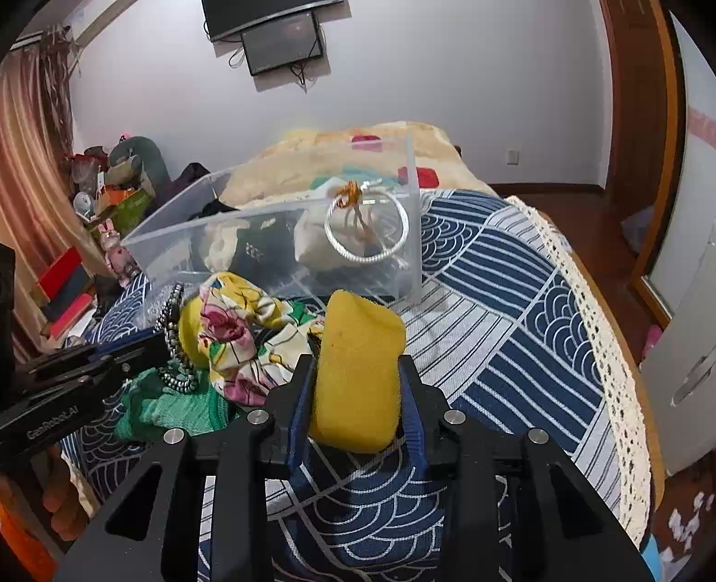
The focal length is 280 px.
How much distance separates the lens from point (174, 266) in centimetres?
19.5

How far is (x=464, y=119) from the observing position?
51.41 inches

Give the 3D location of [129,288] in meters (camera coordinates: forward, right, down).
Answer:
(0.270, -0.285, -0.005)

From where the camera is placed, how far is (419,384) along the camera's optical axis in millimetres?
92

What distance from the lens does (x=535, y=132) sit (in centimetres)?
129.8

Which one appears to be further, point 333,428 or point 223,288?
point 223,288

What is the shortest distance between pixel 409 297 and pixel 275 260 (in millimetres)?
90

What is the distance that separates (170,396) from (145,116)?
197.9cm

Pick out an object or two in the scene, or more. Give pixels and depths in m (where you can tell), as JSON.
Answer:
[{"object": "blue-and-white patterned bedspread", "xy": [508, 321], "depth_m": 0.150}, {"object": "white cord ring", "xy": [368, 229]}, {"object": "yellow sponge", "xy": [357, 372], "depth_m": 0.102}, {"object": "floral cloth", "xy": [242, 321], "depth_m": 0.133}]

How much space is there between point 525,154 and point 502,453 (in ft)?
6.30

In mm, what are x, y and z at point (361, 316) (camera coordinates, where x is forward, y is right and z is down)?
(117, 2, 10)

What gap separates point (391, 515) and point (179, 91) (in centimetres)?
192.8

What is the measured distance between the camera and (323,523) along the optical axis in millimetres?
85

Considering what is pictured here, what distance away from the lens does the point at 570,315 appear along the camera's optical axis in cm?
14.4

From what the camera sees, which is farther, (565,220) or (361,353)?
(565,220)

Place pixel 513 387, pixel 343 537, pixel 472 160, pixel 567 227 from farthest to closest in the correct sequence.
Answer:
1. pixel 472 160
2. pixel 567 227
3. pixel 513 387
4. pixel 343 537

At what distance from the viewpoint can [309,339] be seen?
139 mm

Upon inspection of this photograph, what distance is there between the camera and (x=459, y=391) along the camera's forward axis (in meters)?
0.13
